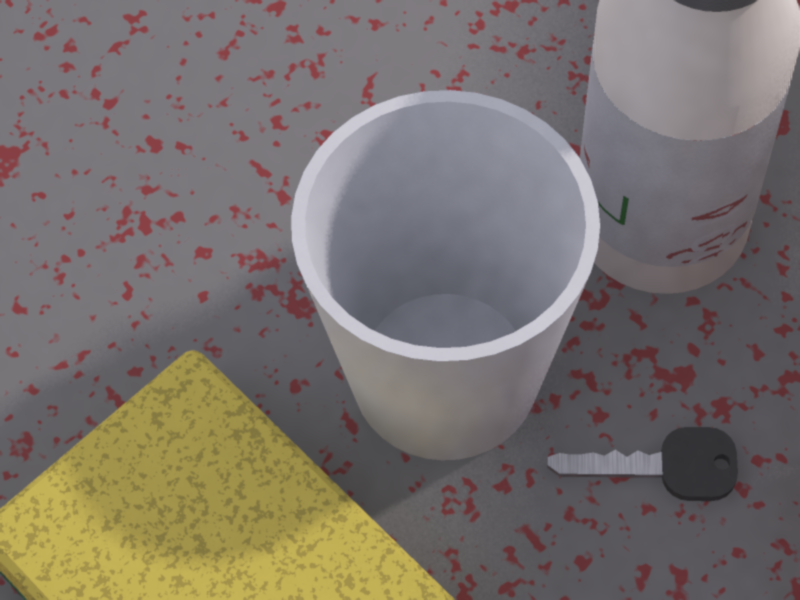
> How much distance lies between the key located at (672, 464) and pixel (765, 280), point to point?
59 millimetres
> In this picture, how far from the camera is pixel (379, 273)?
511 millimetres
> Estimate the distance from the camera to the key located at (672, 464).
508 millimetres
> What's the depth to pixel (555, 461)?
510 millimetres
